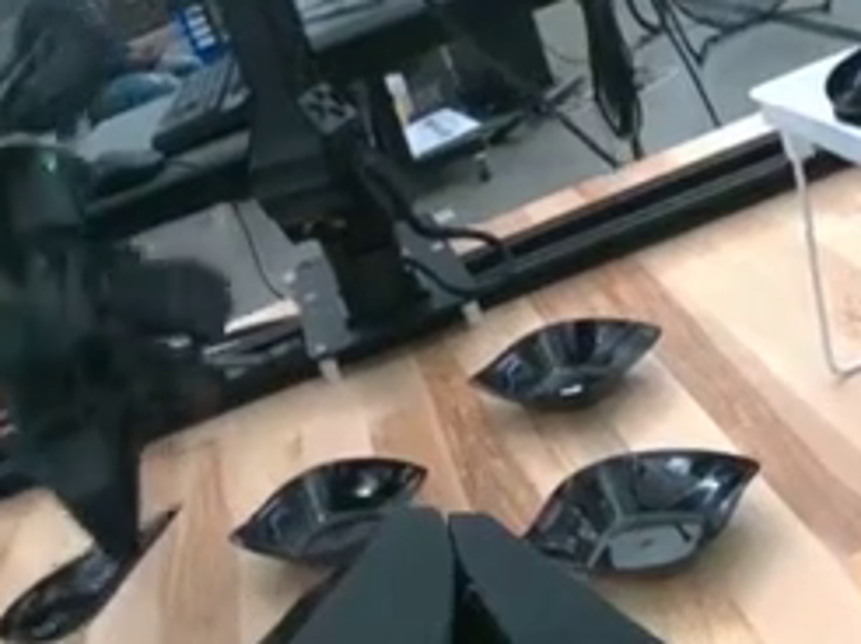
How wide is the rounder dark plate at (642, 509), so I know how far to open the claw (mm)? Tell me briefly.
Around 86 mm across.
